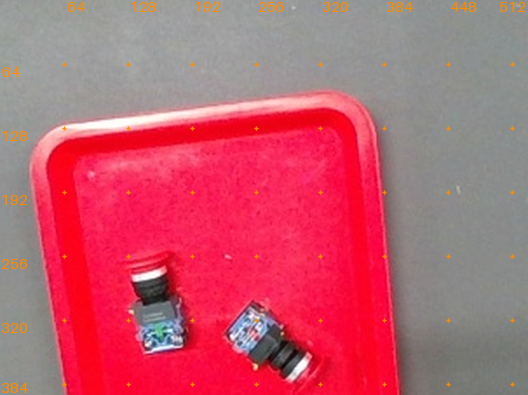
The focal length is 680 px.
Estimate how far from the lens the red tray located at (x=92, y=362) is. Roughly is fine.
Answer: Approximately 551 mm
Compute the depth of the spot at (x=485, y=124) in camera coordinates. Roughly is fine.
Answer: Approximately 523 mm
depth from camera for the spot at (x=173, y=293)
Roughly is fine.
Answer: Approximately 547 mm
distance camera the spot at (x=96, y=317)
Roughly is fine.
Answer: Approximately 554 mm
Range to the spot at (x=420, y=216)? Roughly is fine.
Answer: Approximately 530 mm
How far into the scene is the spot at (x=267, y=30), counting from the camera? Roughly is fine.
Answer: Approximately 532 mm
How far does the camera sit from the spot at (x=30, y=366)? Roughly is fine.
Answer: Approximately 562 mm
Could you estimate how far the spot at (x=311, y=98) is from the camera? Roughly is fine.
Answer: Approximately 510 mm
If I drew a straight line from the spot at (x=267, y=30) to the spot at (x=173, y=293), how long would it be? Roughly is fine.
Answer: Approximately 220 mm
